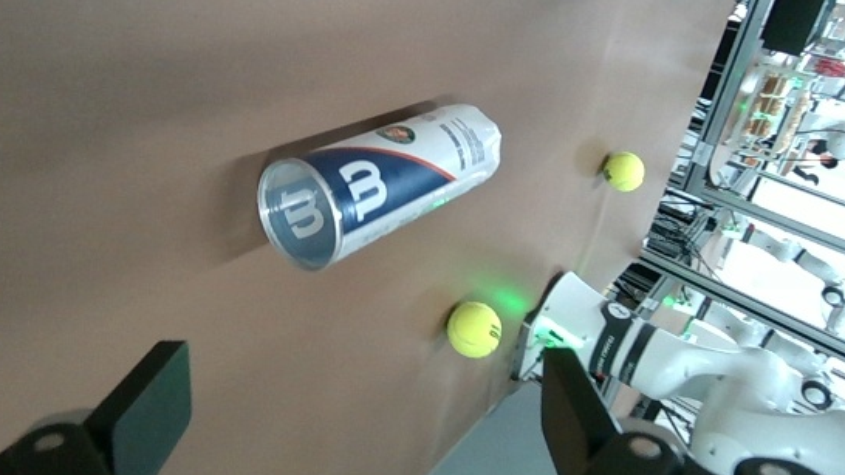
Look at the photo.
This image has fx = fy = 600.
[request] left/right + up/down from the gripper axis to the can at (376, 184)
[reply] Left 0.8cm and up 2.1cm.
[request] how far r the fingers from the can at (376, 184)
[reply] 23.4cm.
